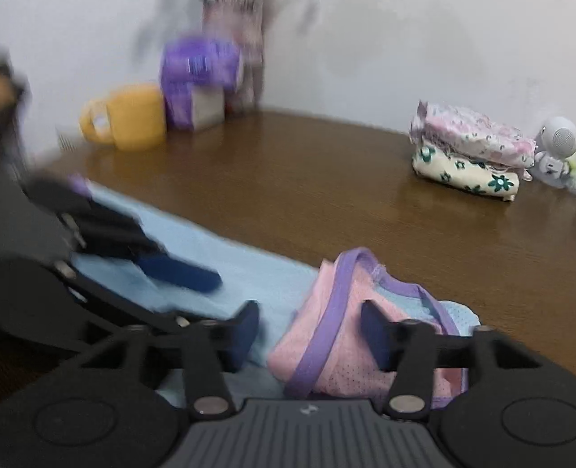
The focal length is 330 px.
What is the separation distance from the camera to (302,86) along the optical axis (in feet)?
2.212

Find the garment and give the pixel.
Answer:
[221, 264]

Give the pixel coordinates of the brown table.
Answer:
[356, 201]

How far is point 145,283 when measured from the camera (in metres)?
0.228

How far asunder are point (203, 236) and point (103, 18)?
0.974 m

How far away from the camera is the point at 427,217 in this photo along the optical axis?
1.128 feet

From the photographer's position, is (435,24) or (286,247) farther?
(435,24)

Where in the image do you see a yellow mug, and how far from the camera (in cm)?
[132,118], 45.2 cm

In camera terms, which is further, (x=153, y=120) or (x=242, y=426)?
(x=153, y=120)

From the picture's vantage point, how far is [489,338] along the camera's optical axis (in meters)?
0.075

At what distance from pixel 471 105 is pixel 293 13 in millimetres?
413

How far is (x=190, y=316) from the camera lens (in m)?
0.163

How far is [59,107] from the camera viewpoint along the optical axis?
1032mm

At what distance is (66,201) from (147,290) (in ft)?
0.292

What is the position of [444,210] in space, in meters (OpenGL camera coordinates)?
(0.184, 0.028, -0.362)

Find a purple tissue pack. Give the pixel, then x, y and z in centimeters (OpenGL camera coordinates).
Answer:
(199, 73), at (-15.0, 26.3, -49.5)

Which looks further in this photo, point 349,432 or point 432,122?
point 432,122

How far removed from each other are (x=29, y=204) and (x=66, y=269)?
50mm

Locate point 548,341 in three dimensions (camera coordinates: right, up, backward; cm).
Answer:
(20.4, -8.8, -19.5)

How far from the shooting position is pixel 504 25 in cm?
44.4

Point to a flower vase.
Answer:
[239, 35]

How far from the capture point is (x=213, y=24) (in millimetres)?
544
